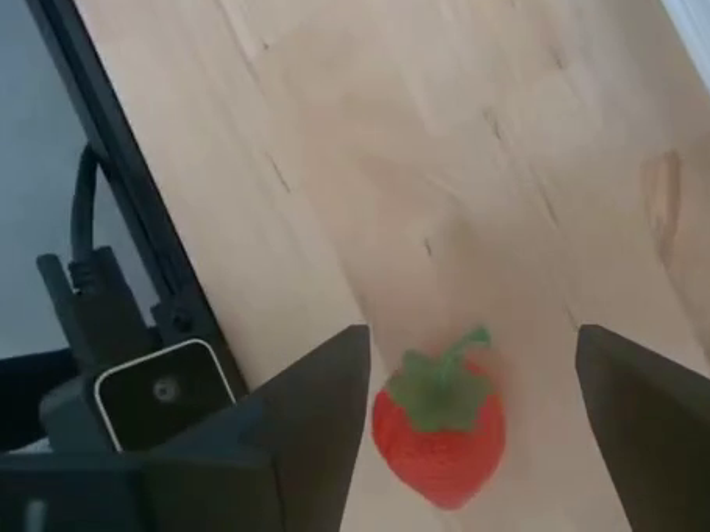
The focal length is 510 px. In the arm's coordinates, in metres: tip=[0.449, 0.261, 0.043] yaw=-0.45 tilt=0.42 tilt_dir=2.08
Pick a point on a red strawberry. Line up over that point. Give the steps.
Red strawberry: at (439, 422)
Where the gripper would land: (518, 300)
Offset right in the picture ≈ -0.017 m
Offset up in the picture ≈ -0.032 m
Picture right, in the arm's axes = (cos(yaw), sin(yaw)) = (cos(-0.45), sin(-0.45)) = (0.900, -0.435)
Picture up, in the arm's axes = (-sin(yaw), cos(yaw)) = (0.435, 0.900)
Move = offset right × picture right + offset up × picture up = -0.017 × (0.900, -0.435) + (-0.032) × (0.435, 0.900) = (-0.029, -0.021) m
Goal = tip + move = (0.449, 0.261) + (-0.029, -0.021) = (0.420, 0.240) m
Distance to move = √((-0.029)² + (-0.021)²) = 0.036 m
Already lined up (within 0.02 m)? 0.036 ≥ 0.02, so no
